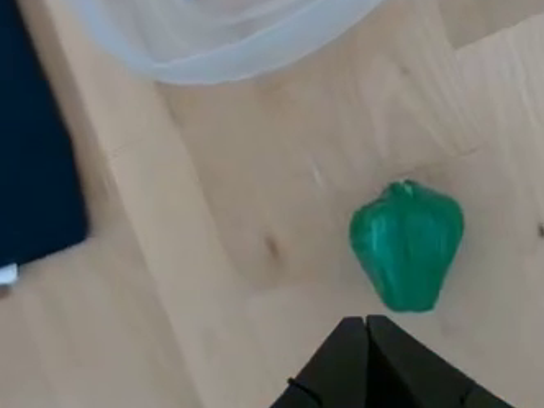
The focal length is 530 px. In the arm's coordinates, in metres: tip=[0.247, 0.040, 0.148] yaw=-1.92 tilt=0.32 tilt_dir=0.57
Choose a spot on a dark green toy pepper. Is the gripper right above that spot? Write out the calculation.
Dark green toy pepper: pixel (408, 228)
Spot straight below the gripper: (408, 246)
Error right in the picture ≈ -0.001 m
Error up in the picture ≈ 0.007 m
Picture right, in the arm's axes = (cos(yaw), sin(yaw)) = (cos(-1.92), sin(-1.92)) = (-0.342, -0.940)
Picture up, in the arm's axes = (-sin(yaw), cos(yaw)) = (0.940, -0.342)
Move = error right * picture right + error up * picture up = -0.001 * (-0.342, -0.940) + 0.007 * (0.940, -0.342) = (0.007, -0.001) m
Goal = tip + move = (0.247, 0.040) + (0.007, -0.001) = (0.254, 0.039) m
Distance to move = sqrt(0.007^2 + (-0.001)^2) = 0.007 m
Lined up (within 0.02 m)? 0.007 < 0.02, so yes
